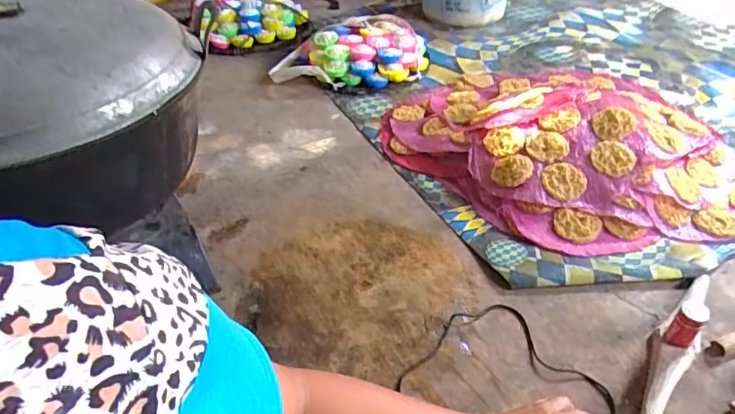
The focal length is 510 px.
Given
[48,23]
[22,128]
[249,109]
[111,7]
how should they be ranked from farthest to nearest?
[249,109] > [111,7] > [48,23] > [22,128]

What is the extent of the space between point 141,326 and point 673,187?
0.947m

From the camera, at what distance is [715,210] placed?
0.890m

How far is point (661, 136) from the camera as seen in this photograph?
37.37 inches

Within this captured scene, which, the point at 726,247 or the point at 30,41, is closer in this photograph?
the point at 30,41

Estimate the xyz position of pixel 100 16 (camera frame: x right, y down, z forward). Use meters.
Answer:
(-0.336, -0.240, 0.676)

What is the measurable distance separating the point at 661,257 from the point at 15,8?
38.33 inches

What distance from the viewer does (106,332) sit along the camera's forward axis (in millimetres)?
185

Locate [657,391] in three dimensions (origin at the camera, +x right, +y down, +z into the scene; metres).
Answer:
(0.374, 0.237, 0.639)

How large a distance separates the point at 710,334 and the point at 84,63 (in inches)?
34.86

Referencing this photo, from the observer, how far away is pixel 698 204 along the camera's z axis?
0.897 metres

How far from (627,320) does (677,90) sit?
0.782m

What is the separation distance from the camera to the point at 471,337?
2.419ft

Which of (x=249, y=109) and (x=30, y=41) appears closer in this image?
(x=30, y=41)

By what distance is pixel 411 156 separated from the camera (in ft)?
3.531

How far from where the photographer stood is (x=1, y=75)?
0.569m

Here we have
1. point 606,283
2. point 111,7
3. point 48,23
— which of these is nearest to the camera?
point 48,23

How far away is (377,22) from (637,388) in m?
1.097

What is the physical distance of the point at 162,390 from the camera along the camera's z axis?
20.4cm

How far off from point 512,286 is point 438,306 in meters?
0.126

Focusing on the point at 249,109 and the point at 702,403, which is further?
the point at 249,109

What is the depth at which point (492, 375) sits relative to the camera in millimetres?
693

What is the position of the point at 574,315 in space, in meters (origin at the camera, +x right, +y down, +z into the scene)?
(0.311, 0.163, 0.755)
